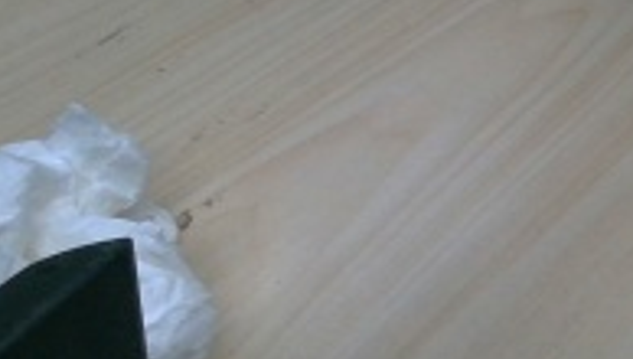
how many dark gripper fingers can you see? Just one is visible.
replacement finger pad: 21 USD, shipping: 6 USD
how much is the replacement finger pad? The replacement finger pad is 21 USD.
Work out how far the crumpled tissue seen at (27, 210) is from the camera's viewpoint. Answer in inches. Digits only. 6.2
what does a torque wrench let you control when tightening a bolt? the tightening torque
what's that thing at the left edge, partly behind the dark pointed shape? It looks like a crumpled white tissue.
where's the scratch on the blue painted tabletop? The tabletop isn't painted blue, it's pale wood grain, and there are a few dark marks towards the upper left.
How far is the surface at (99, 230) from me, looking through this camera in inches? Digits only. 6.4
